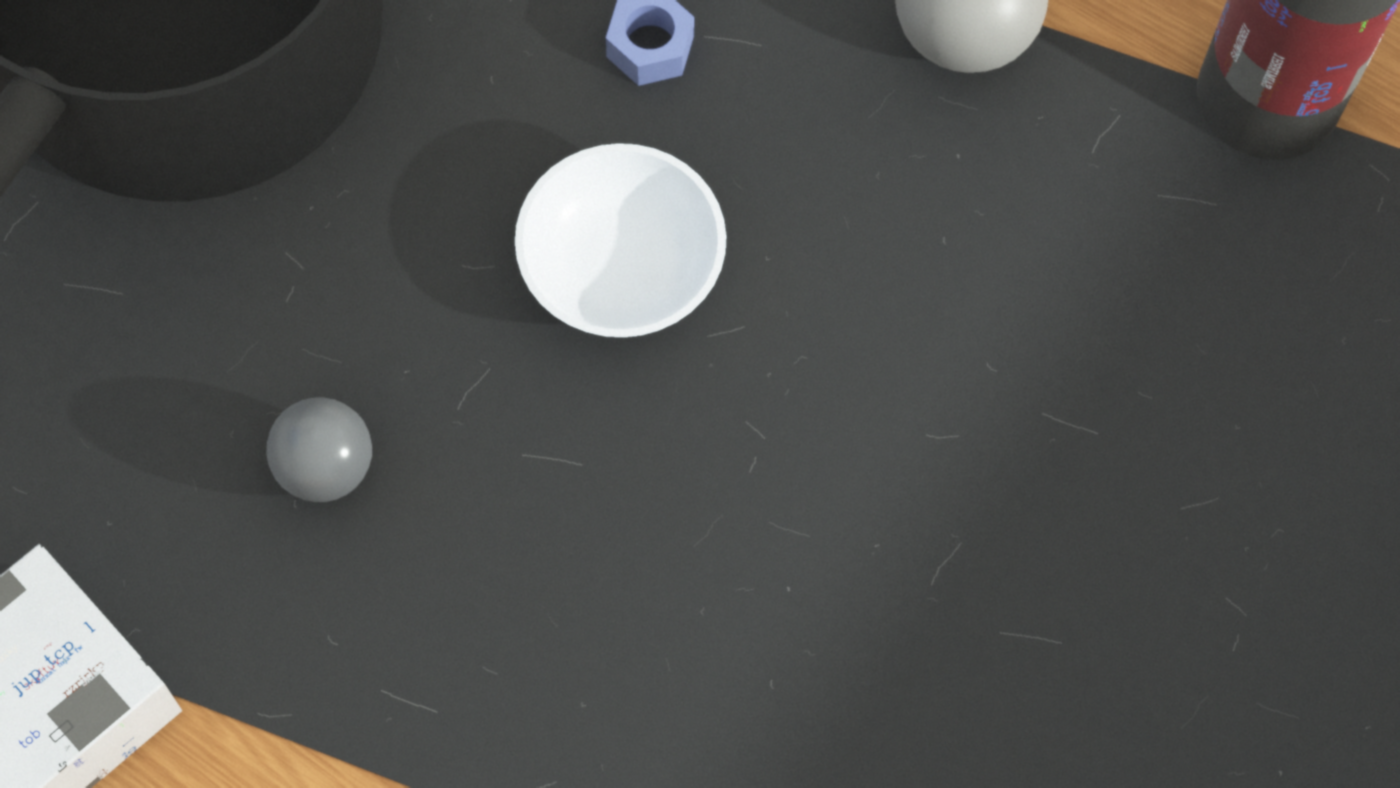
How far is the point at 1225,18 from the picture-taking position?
3.533ft

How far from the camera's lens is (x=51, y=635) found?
1006 mm

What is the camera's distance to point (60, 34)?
3.721 ft

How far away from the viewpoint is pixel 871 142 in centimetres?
112.6

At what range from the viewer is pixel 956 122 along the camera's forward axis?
1.129 meters

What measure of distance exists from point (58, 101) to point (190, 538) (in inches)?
6.81

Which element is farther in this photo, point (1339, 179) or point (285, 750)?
point (1339, 179)

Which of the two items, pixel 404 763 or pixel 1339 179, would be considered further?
pixel 1339 179

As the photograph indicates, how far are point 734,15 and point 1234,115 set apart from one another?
20.8 cm

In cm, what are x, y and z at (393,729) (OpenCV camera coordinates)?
(-11.5, 12.6, 103.7)

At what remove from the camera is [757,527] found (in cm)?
106.7

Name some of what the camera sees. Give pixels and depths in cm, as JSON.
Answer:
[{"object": "nut", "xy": [654, 59], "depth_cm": 111.9}, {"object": "bowl", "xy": [620, 240], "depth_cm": 110.5}]

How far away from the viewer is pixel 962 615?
1.055 m

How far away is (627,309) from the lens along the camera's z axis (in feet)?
3.588

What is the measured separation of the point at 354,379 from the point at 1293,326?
37.2cm

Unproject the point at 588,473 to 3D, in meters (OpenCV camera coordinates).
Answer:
(-0.043, 0.031, 1.074)

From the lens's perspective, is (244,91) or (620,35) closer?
(244,91)

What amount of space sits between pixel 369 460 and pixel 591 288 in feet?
0.378
